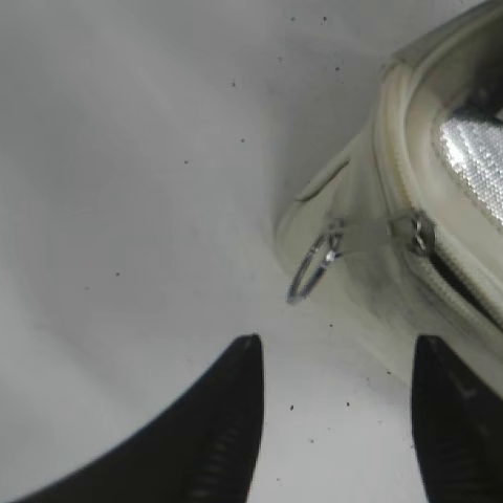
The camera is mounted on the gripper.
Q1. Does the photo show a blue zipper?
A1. No

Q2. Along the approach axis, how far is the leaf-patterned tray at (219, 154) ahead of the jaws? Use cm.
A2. I don't see a leaf-patterned tray.

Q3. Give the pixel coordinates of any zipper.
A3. (453, 281)

